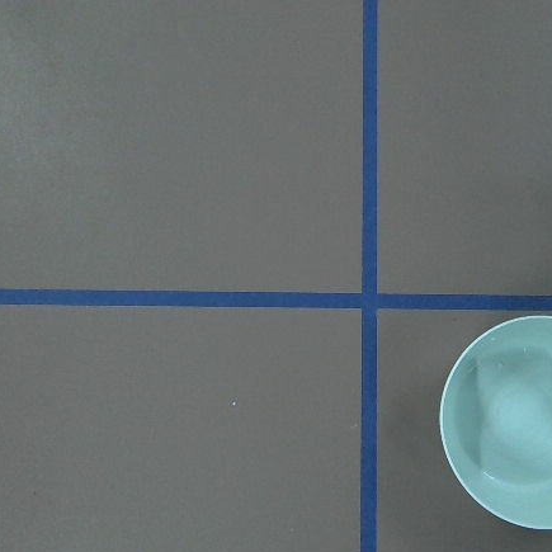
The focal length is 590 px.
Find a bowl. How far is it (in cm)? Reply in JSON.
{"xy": [545, 419], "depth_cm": 38.2}
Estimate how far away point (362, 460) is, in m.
0.377
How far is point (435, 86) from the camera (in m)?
0.402
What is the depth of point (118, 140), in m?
0.392
